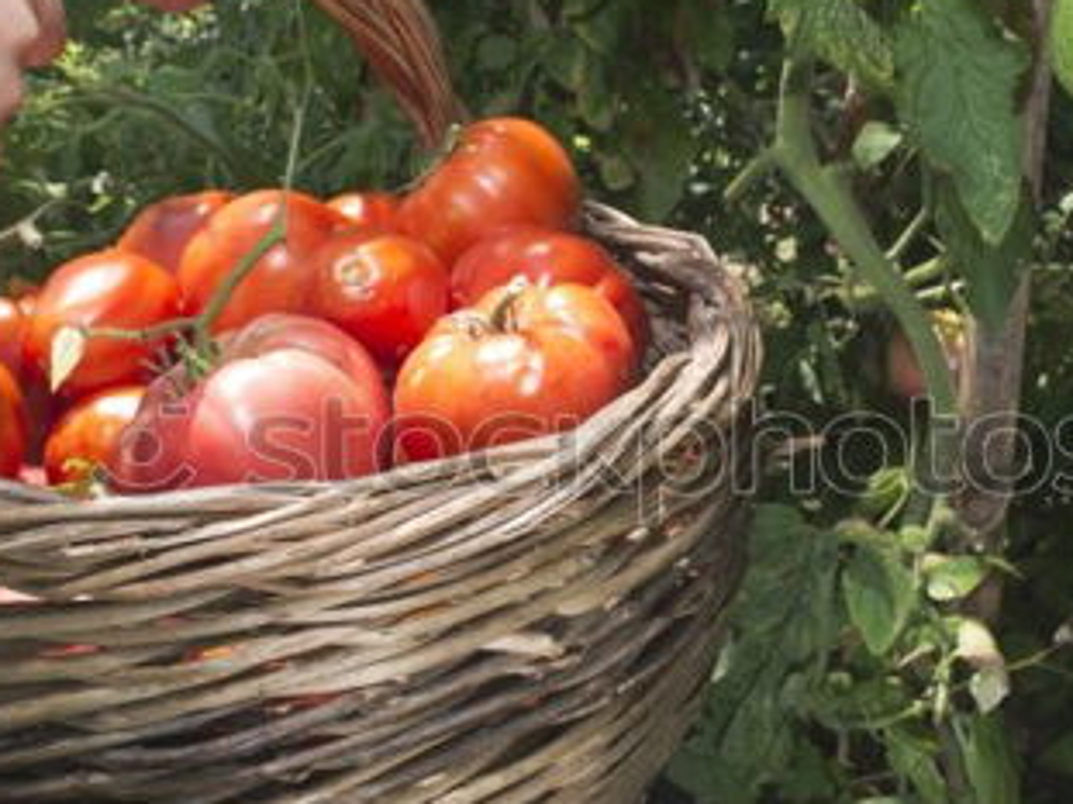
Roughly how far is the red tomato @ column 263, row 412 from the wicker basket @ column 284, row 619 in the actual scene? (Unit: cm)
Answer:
13
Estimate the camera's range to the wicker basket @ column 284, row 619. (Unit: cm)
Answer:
77
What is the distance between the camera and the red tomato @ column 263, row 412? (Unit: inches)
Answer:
35
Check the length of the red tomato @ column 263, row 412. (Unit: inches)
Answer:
4
